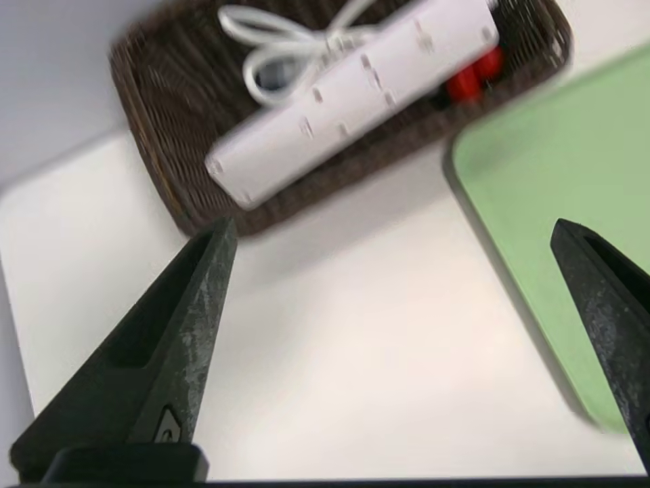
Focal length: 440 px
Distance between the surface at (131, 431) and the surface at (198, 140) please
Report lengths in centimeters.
34.1 cm
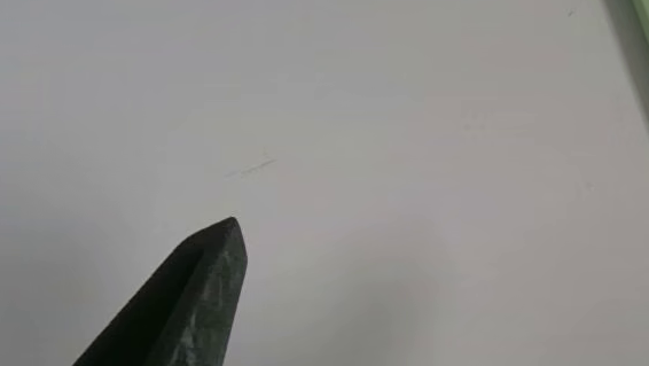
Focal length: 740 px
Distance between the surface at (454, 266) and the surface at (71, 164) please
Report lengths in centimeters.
14.1 cm
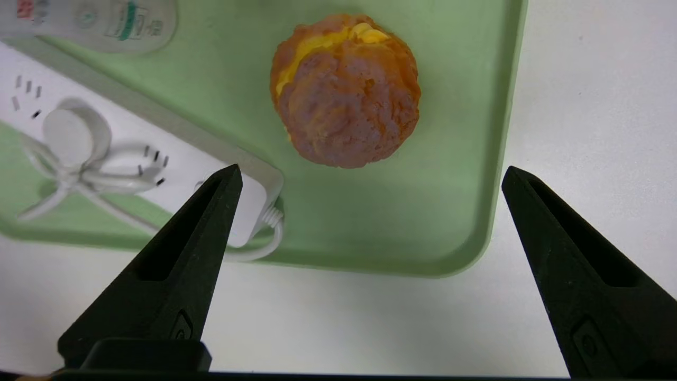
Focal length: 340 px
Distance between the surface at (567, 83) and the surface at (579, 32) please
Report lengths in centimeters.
2.5 cm
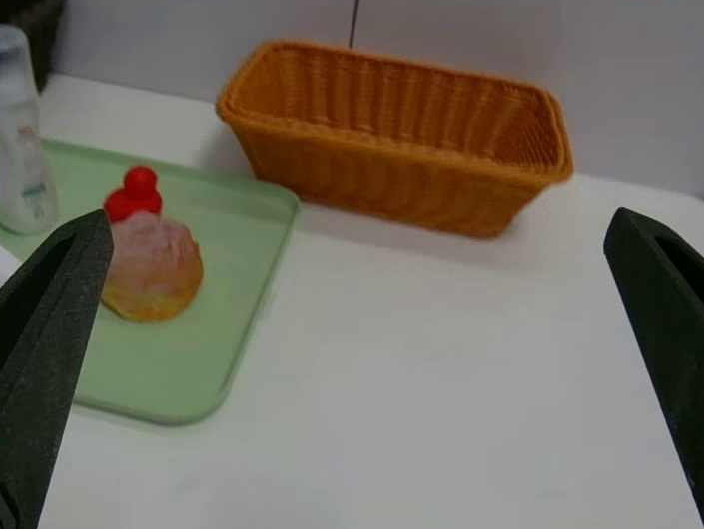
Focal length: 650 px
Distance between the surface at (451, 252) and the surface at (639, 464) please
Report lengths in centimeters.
21.6 cm
